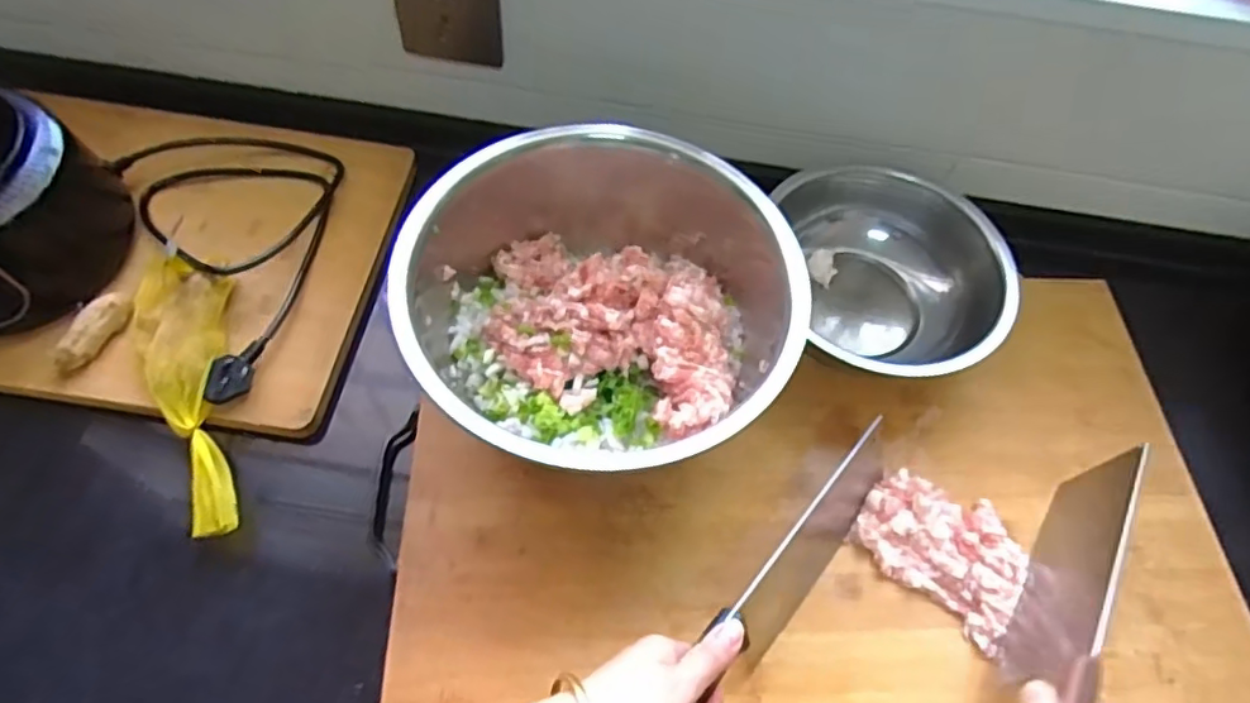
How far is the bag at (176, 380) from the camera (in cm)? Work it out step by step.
Opposite edges: (187, 264), (192, 537)
Physical span: about 20.3 cm
Apparent span = sqrt((192 - 187)^2 + (537 - 264)^2) = 273 px
Focal length: about 710 px
Distance from the camera = focal length * physical span / apparent span = 710 * 20.3 / 273 = 52.8 cm
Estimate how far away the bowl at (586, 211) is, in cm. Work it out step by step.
Opposite edges: (385, 297), (811, 297)
Physical span: about 31.0 cm
Apparent span = 811 - 385 = 426 px
Distance from the camera = focal length * physical span / apparent span = 710 * 31.0 / 426 = 51.7 cm
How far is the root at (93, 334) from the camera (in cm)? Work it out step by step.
Opposite edges: (128, 293), (56, 369)
Physical span: about 8.2 cm
Apparent span = sqrt((128 - 56)^2 + (369 - 293)^2) = 105 px
Distance from the camera = focal length * physical span / apparent span = 710 * 8.2 / 105 = 55.4 cm
